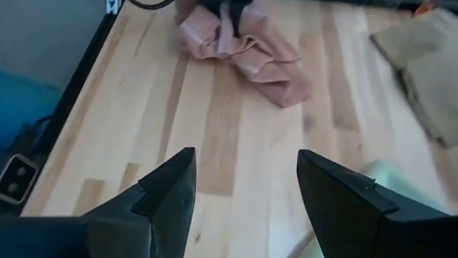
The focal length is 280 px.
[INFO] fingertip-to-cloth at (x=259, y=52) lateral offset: right 4 centimeters
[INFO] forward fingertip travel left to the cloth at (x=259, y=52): 32 centimeters
